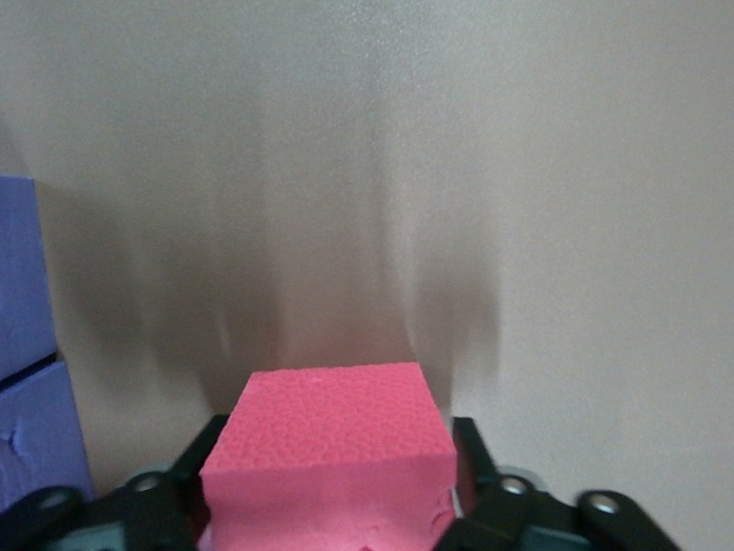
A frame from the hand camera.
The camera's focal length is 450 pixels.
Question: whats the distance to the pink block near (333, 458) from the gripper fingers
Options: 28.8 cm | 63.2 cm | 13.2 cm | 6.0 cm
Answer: 6.0 cm

